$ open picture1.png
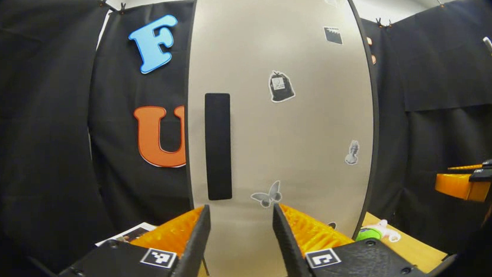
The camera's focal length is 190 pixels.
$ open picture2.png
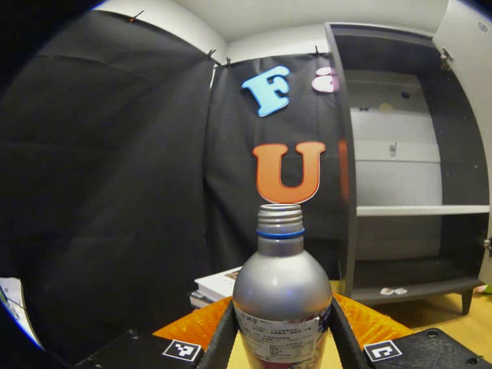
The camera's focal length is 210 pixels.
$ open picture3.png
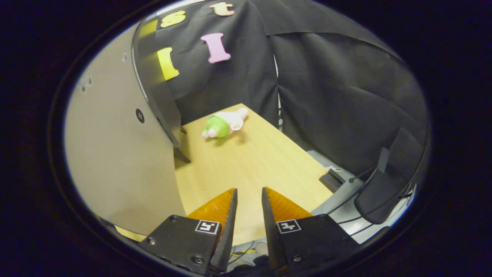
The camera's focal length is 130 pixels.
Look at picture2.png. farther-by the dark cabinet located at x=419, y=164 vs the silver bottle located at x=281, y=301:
16.4 inches
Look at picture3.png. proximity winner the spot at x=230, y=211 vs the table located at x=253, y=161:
The spot at x=230, y=211
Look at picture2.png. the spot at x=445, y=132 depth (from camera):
16.4 inches
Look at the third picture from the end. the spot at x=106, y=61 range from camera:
27.1 inches
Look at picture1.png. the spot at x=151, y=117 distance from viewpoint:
29.6 inches
